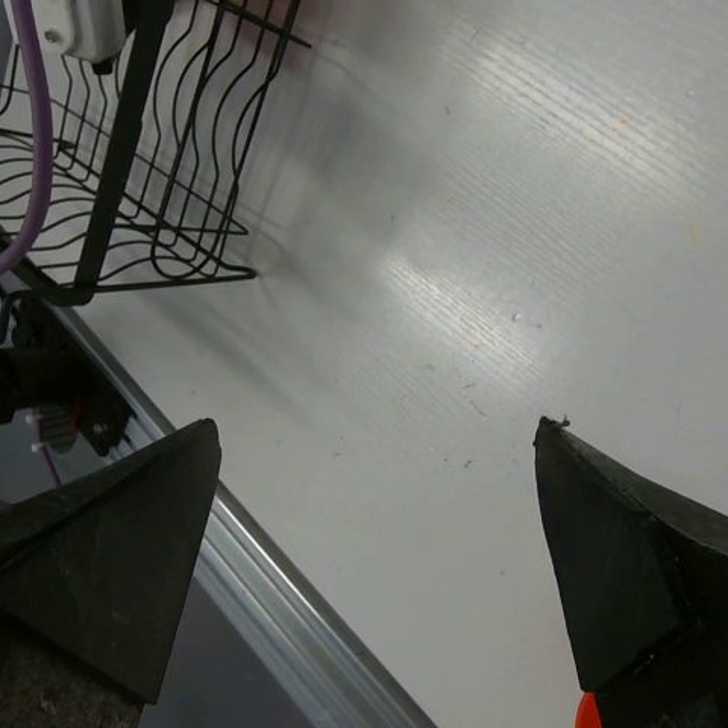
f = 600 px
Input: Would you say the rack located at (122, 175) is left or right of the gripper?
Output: Left
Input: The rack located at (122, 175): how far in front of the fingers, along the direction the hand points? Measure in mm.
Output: 198 mm
